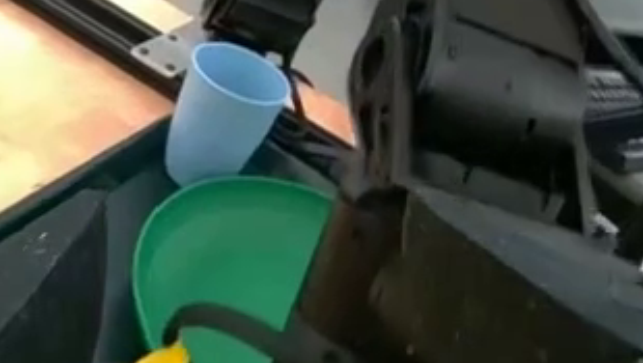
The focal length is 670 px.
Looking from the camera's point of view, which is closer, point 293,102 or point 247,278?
point 247,278

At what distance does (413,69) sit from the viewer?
0.754 feet

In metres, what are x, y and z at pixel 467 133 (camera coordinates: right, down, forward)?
(0.047, -0.016, 0.233)

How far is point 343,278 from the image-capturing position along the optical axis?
0.241 meters

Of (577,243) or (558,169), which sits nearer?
(577,243)

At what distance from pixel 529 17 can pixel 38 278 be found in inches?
8.55

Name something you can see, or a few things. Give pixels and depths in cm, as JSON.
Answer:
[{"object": "blue cup", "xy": [222, 113], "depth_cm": 48.2}]

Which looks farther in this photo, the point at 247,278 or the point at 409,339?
the point at 247,278

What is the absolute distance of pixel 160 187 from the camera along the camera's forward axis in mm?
517

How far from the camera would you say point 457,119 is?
0.229 metres

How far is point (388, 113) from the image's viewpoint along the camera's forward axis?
0.226 metres

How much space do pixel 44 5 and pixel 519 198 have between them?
54.2 cm

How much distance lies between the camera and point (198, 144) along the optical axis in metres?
0.503

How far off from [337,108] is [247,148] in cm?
23.9

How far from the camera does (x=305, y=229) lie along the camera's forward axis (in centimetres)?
51.8

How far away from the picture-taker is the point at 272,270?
492 mm

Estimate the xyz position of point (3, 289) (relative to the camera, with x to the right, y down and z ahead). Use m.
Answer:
(-0.034, 0.012, 0.068)

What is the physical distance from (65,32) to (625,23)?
768 mm
